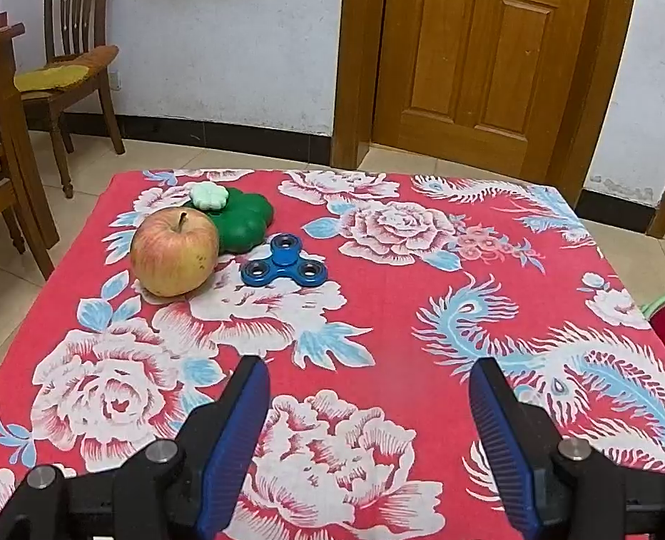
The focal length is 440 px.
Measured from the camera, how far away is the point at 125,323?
12.84 inches

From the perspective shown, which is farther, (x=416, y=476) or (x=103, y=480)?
(x=416, y=476)

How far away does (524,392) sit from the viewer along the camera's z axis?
0.281 metres

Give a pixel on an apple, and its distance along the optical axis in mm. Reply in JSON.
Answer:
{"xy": [175, 252], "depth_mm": 314}

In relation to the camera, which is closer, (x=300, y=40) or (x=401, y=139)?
(x=300, y=40)

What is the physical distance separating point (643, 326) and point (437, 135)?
5.174 ft

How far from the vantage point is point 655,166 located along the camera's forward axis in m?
1.291

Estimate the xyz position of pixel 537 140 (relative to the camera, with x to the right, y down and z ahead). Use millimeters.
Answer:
(831, -527, 1598)

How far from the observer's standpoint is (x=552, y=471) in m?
0.070

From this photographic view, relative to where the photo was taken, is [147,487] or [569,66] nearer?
[147,487]

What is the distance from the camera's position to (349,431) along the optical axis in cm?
26.3

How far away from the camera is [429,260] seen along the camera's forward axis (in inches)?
15.64

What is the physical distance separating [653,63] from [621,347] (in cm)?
136.7

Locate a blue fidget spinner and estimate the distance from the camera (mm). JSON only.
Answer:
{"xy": [284, 270], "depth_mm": 372}

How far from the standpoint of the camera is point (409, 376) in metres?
0.297

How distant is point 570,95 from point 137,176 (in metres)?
1.565

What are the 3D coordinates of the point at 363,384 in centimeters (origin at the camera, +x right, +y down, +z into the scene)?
(2.0, 7.8, 29.2)

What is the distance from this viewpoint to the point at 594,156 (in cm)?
135.9

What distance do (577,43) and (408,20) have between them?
26.48 inches
